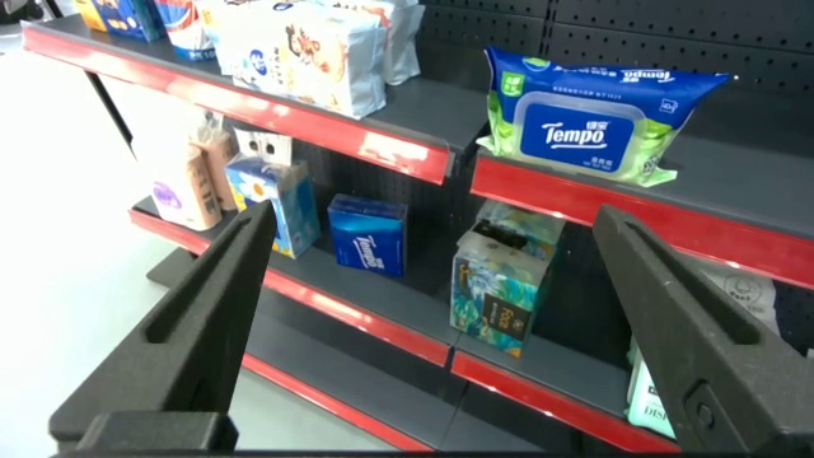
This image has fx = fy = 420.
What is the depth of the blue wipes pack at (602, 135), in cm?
38.6
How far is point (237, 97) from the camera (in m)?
0.61
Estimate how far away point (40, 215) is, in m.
1.64
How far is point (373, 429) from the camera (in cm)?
108.2
